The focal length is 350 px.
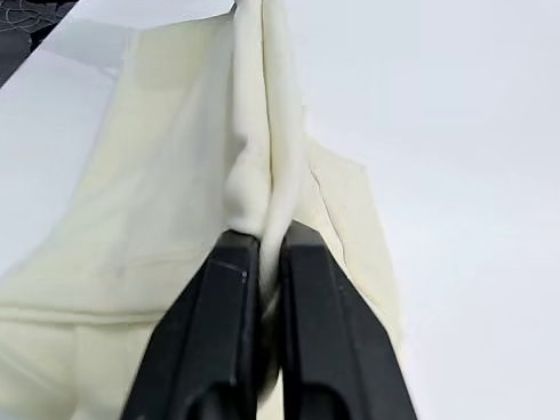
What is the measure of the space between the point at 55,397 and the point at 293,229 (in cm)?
12.1

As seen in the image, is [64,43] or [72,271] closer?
[72,271]

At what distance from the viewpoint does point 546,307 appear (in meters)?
0.19

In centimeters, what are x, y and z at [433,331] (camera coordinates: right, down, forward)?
(7.6, 6.1, 17.5)

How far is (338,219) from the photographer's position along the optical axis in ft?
0.67

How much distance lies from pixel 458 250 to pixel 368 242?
57mm

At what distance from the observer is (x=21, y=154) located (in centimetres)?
22.9

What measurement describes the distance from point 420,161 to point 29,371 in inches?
10.14

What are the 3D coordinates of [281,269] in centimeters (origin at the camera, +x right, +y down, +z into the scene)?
(0.0, 1.3, 7.4)

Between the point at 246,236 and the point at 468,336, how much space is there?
0.15 m

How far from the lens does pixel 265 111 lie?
0.11 m

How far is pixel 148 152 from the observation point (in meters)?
0.22

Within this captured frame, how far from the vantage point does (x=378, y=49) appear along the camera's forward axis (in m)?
0.38

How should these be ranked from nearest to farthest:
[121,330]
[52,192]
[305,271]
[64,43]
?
[305,271]
[121,330]
[52,192]
[64,43]

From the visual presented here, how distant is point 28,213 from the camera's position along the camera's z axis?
19.7cm

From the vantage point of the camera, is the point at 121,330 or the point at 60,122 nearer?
the point at 121,330

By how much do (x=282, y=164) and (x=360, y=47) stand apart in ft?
1.10

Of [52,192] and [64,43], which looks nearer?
[52,192]

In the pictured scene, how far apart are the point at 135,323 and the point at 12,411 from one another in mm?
52

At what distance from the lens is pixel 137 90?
10.08 inches

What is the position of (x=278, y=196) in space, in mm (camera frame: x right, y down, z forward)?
(0, -3, 88)

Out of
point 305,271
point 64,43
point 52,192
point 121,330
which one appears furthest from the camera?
point 64,43

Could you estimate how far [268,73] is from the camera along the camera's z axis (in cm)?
12.0
